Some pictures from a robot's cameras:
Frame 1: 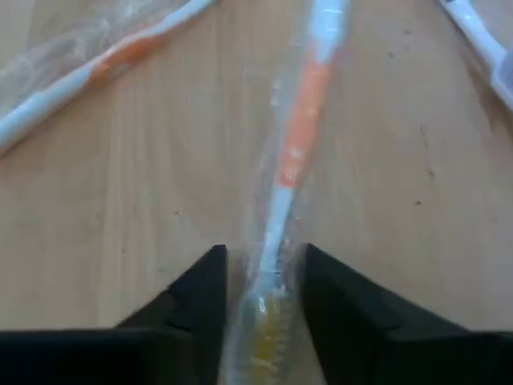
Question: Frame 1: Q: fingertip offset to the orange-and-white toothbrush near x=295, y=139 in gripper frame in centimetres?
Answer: right: 1.4, up: 3.1, forward: 3.0

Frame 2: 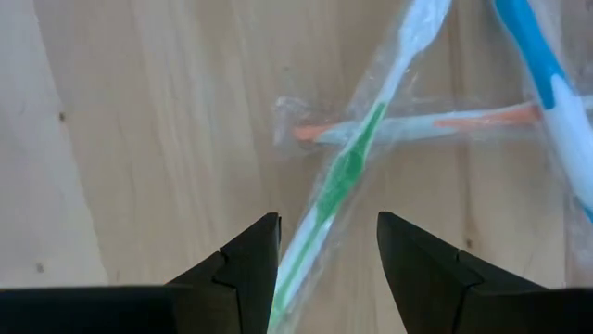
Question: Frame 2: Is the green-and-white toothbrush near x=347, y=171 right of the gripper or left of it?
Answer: right

